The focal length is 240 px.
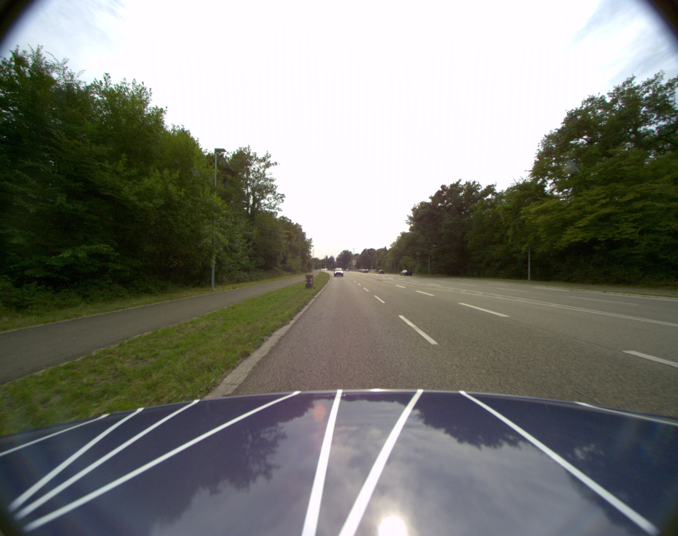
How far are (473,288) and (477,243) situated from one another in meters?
23.2

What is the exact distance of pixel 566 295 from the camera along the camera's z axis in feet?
46.6

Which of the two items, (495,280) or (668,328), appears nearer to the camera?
(668,328)

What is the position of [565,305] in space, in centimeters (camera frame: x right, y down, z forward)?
(987, 154, 1044)

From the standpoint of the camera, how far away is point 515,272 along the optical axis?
113 feet

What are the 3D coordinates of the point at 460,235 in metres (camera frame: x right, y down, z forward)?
(20.92, -6.13, 41.34)

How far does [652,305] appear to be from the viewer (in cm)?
1043

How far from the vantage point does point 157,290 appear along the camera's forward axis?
1131 cm

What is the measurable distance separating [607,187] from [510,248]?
13.8 metres

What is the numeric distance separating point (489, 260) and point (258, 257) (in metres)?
35.7

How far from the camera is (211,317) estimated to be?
8.07 m

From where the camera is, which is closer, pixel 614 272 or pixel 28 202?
pixel 28 202

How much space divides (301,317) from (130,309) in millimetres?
6120

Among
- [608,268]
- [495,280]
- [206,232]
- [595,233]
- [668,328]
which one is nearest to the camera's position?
[668,328]

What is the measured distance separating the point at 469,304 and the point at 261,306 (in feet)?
31.4

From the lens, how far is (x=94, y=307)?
328 inches

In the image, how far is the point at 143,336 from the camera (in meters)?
5.91

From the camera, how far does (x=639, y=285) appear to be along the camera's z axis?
17.8 meters

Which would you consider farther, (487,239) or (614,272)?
(487,239)

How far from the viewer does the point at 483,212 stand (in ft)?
122

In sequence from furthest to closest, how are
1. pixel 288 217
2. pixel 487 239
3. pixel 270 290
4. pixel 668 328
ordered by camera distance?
pixel 288 217, pixel 487 239, pixel 270 290, pixel 668 328

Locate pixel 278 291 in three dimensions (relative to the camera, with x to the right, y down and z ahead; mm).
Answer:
(-4513, 1483, 17372)

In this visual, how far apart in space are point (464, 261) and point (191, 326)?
1904 inches
